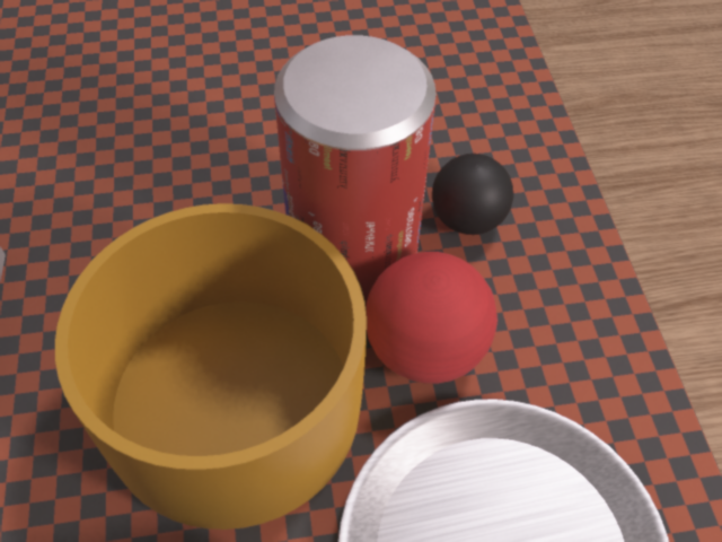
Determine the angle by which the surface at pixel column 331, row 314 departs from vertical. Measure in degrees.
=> 2°.
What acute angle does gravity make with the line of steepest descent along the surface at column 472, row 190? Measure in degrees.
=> 54°.
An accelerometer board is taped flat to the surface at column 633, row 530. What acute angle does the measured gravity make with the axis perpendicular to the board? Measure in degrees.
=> 30°.
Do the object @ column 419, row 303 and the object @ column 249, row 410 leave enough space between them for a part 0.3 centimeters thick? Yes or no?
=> Yes.
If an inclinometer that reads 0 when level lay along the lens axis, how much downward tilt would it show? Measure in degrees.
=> 55°.
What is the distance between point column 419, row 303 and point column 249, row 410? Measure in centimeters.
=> 9.6 centimeters.
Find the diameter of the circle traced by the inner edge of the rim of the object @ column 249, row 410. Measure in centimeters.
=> 11.2 centimeters.
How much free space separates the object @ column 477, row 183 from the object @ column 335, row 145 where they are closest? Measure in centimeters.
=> 1.4 centimeters.
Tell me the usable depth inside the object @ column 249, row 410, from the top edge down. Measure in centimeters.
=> 6.9 centimeters.
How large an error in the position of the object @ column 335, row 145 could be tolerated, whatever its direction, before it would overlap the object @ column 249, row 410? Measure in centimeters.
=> 0.7 centimeters.
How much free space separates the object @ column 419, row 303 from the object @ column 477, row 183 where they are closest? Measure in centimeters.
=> 3.5 centimeters.
